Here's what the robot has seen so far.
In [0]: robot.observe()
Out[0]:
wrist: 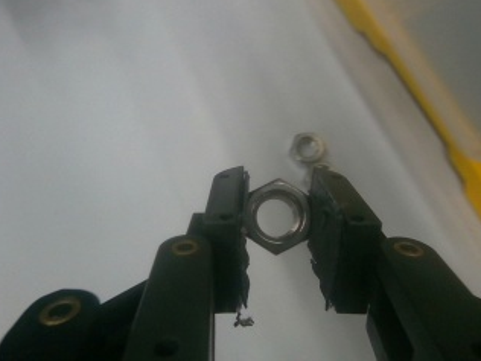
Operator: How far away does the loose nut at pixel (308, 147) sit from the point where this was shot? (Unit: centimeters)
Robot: 22.7 cm
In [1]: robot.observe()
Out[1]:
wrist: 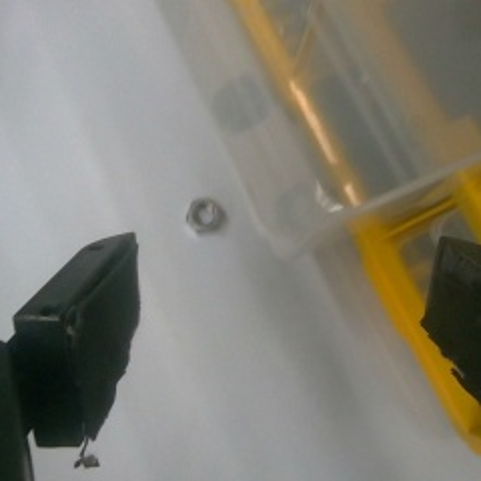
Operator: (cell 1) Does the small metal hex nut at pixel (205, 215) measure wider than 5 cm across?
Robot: no
